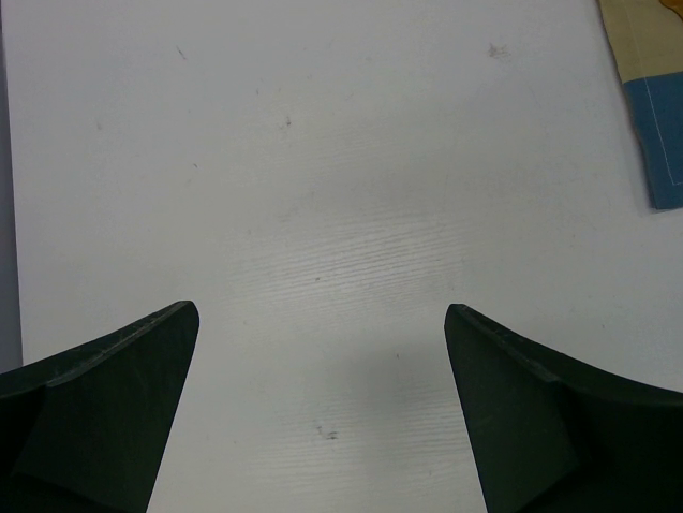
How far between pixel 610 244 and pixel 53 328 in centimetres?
49.3

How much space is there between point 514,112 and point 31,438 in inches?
14.91

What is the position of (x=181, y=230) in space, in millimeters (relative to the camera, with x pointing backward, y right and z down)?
(-381, -146, -24)

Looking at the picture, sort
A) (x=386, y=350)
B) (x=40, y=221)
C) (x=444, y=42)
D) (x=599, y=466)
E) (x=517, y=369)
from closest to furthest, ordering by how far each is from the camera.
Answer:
1. (x=599, y=466)
2. (x=517, y=369)
3. (x=386, y=350)
4. (x=444, y=42)
5. (x=40, y=221)

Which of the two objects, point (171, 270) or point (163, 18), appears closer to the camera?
point (171, 270)

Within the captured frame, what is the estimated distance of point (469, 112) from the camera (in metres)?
0.359

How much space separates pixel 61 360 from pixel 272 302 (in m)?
0.271

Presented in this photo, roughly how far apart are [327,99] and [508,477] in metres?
0.346

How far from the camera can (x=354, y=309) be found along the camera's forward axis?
1.151 ft

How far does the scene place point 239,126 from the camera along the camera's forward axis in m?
0.386

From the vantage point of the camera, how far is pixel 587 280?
0.329 meters

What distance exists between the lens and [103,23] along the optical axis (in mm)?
421

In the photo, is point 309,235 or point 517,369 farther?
point 309,235

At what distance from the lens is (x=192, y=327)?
0.145 m

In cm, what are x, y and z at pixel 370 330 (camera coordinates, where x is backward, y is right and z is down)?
(-34.7, 2.4, 6.1)

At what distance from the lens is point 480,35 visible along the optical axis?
0.366 m

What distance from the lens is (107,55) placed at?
1.363ft
